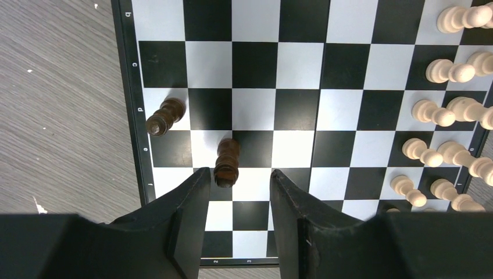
**How much further along its pointing direction must the tool tip go to reach the level of the checkered board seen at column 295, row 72 in mm? Reply in plain English.**
The approach-axis offset between the TCP and the checkered board is 70mm.

**Would the gripper have to move left or right to meet the checkered board? Reply in plain English.**
In the photo, the checkered board is found to the right of the gripper.

**My fingers vs the dark pawn seen at column 170, row 113: how far apart, left to right in mm? Reply in plain English.**
Centering the tool tip on the dark pawn seen at column 170, row 113 calls for a sideways translation of 44mm to the left.

**how far ahead of the gripper tips is the dark pawn seen at column 170, row 113 along its axis
(Unit: mm) Reply in plain English.**
The approach-axis offset between the TCP and the dark pawn seen at column 170, row 113 is 37mm.

